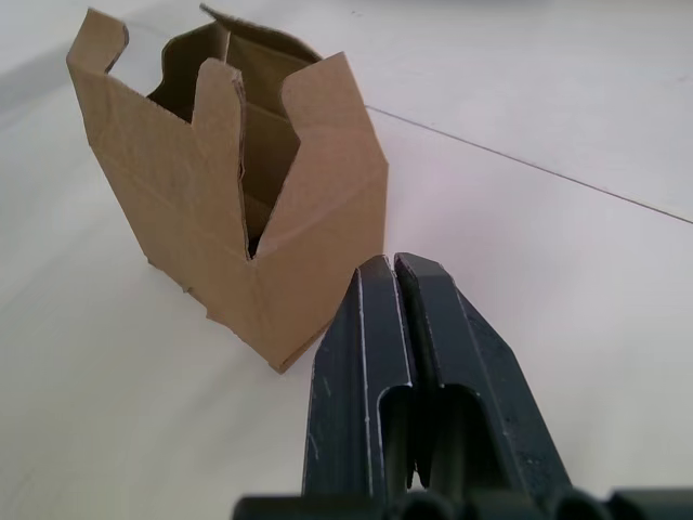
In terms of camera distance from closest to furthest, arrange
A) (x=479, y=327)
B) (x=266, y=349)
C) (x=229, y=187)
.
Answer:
(x=479, y=327) → (x=229, y=187) → (x=266, y=349)

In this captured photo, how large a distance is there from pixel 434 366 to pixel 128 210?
0.17 metres

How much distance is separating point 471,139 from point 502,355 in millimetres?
228

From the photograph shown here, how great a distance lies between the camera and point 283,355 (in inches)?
6.78

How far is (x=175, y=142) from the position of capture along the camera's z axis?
0.440ft

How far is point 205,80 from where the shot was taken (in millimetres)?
114

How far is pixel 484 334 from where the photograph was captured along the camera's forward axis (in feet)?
0.22

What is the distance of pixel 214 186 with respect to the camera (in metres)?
0.13

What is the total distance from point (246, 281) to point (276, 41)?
0.09 metres

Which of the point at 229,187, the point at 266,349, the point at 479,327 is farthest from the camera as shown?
the point at 266,349

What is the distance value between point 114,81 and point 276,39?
6.0 centimetres

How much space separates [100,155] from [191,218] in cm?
6.2

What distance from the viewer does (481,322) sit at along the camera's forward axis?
0.07 metres

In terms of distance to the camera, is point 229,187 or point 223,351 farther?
point 223,351

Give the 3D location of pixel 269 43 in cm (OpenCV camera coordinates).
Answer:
(-2.8, -8.0, 16.0)

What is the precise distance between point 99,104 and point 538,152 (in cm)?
23.3

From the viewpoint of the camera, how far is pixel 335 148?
14.0 cm

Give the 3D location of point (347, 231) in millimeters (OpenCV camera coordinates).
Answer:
(1, -9, 158)

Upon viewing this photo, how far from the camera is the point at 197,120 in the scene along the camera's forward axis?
0.12 m

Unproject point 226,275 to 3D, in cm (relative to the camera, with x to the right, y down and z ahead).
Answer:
(-4.2, 0.7, 15.1)

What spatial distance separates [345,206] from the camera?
151mm

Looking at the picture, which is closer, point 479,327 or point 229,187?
point 479,327
